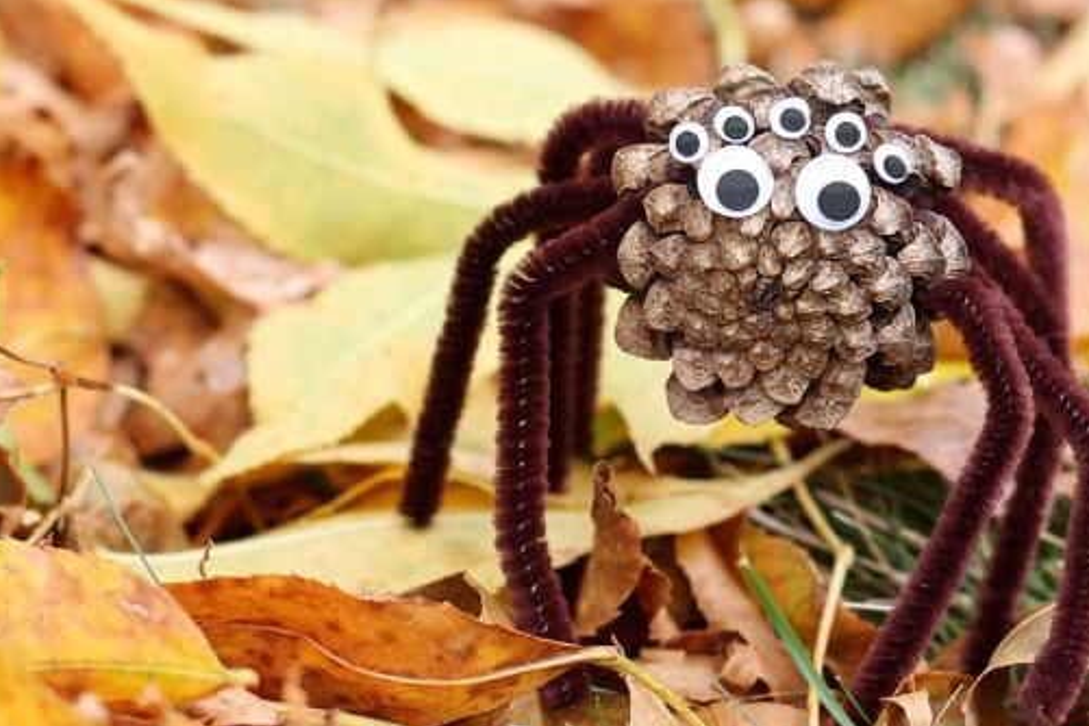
<question>I'm wondering whether the fuzzy chenille stem at column 535, row 424 is less wide than 1.8 centimetres.</question>
<answer>yes</answer>
<question>What is the distance between the camera and the fuzzy chenille stem at column 535, row 424? Report lengths in centimeters. A rough figure will do. Just the number.</question>
<answer>42</answer>
<question>How long is it, the yellow leaf at column 472, row 533? Report lengths in centimeters. A rough figure will do. Just the number.</question>
<answer>12</answer>
<question>Do you know how wide the pinecone is? Report lengths in centimeters. A rough figure will do. Just the number.</question>
<answer>5</answer>
<question>between the yellow leaf at column 472, row 533 and the pinecone spider craft which is further from camera</question>
<answer>yellow leaf</answer>
